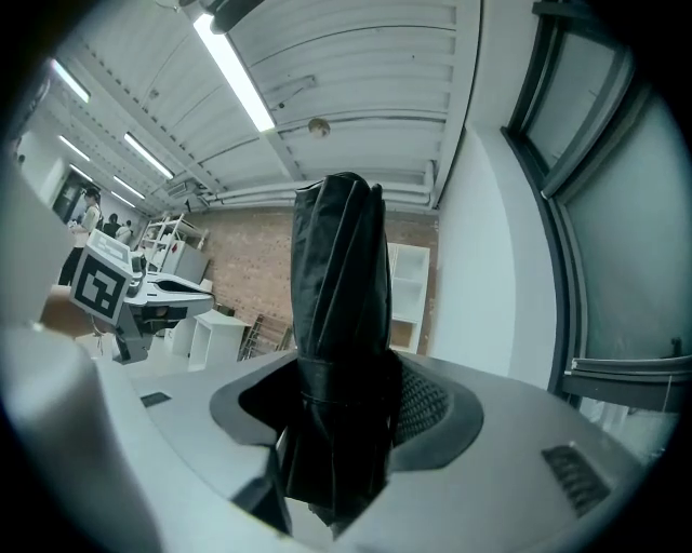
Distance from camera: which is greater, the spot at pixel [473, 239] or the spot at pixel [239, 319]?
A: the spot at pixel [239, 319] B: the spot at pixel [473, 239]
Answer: A
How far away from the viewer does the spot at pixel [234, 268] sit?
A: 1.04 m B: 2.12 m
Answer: B
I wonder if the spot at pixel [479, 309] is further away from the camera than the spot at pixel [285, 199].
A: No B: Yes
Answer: A
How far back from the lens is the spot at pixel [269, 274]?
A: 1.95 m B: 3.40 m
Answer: A
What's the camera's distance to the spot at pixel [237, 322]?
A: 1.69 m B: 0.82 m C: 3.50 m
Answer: A
